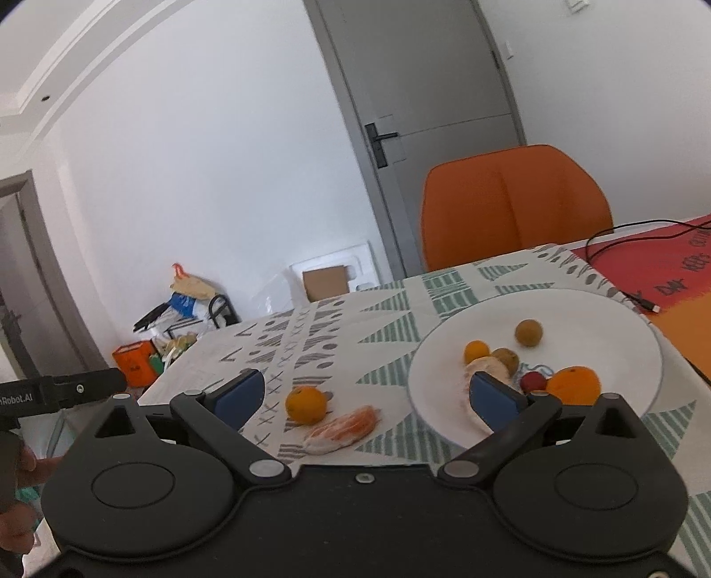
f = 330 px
Q1. Looking at this photo, what's the depth of the surface at (637,370)?
A1. approx. 0.6 feet

Q2. distance from camera to the surface at (485,359)?
A2. approx. 0.8 feet

Q3. Quick one: depth of the surface at (295,78)?
A3. approx. 4.7 feet

Q4. How far into the scene is the surface at (538,253), counting from the camera?
A4. approx. 1.5 feet

Q5. I'm wondering how far the surface at (538,253) is from the surface at (295,78).
A5. approx. 5.1 feet

Q6. Guess how far the surface at (315,166) is from the lens.
A6. approx. 5.3 feet

Q7. Tell me the distance from the viewpoint to the surface at (133,342).
A7. approx. 7.0 feet

